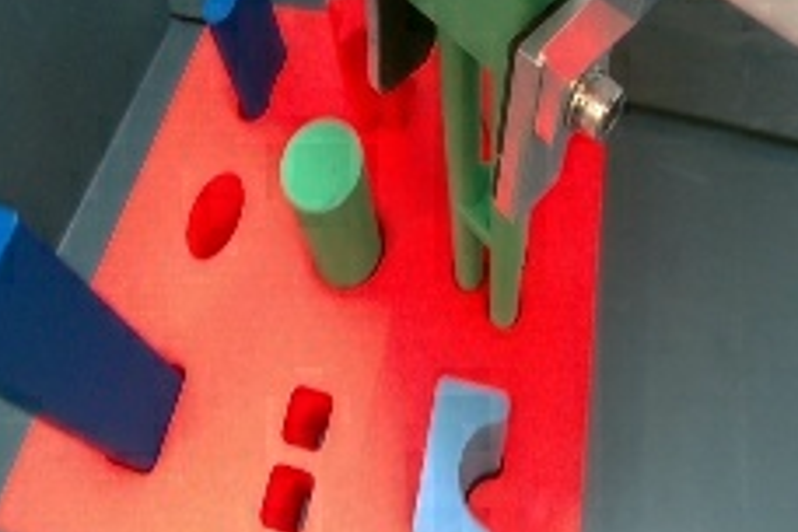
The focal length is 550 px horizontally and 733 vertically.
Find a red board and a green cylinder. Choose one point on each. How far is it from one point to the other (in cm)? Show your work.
Red board: pixel (250, 323), depth ≈ 24.4 cm
Green cylinder: pixel (323, 166), depth ≈ 21.2 cm
Gap in the image plane ≈ 6.3 cm
Depth gap = 24.4 - 21.2 = 3.2 cm
Distance = √(gap in the image plane² + depth gap²) = √(6.3² + 3.2²) = 7.1 cm
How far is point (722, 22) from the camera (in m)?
0.31
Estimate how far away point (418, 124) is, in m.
0.28
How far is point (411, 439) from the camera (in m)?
0.22
